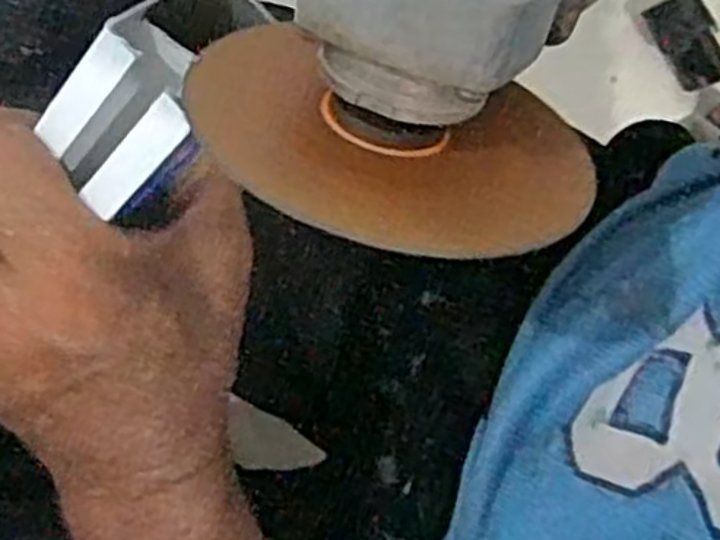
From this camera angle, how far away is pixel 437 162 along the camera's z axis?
221mm

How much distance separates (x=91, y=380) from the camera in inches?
10.37

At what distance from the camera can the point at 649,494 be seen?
271mm

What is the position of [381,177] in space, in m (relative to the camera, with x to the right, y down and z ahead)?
(0.004, -0.022, 0.212)

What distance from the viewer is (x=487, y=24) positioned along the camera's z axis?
0.608 ft

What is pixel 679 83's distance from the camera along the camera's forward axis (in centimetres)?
85.9

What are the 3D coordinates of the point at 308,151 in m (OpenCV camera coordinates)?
(-0.012, -0.028, 0.213)

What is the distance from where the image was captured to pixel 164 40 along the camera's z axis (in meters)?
0.233

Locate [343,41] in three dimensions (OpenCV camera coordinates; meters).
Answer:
(-0.004, -0.049, 0.195)

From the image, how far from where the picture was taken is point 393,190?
8.22 inches

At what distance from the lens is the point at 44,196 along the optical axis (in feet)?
0.777

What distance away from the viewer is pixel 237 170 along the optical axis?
0.656ft
